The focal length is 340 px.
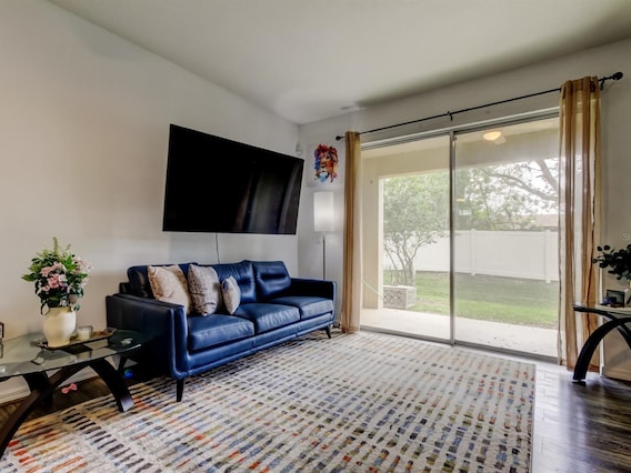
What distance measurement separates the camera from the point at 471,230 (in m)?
3.70

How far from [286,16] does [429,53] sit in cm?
136

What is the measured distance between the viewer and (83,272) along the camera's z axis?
2135 mm

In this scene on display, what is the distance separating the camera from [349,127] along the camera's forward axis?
448 centimetres

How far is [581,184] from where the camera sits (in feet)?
9.72

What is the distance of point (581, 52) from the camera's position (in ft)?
10.2

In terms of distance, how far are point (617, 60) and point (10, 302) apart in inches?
199

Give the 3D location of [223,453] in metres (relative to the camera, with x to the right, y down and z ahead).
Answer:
(-0.47, 1.11, 1.74)

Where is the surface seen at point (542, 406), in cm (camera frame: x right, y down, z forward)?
(151, 114, 232)

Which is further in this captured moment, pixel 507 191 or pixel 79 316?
pixel 507 191

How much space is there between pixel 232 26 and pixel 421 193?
8.63 ft

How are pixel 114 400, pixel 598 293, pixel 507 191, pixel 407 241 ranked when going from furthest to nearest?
1. pixel 407 241
2. pixel 507 191
3. pixel 598 293
4. pixel 114 400

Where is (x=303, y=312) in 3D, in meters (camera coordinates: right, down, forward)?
(-0.12, 0.76, 3.40)

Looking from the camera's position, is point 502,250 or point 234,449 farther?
point 502,250

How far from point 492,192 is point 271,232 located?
242 centimetres

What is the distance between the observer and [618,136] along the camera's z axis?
2.92 meters

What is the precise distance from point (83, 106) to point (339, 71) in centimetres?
229

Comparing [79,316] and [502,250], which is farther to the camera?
[502,250]

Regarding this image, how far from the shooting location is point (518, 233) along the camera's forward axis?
3459mm

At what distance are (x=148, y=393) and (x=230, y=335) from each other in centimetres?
67

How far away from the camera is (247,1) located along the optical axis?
96.0 inches

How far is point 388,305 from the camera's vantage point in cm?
443

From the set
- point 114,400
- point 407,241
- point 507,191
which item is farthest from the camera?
point 407,241
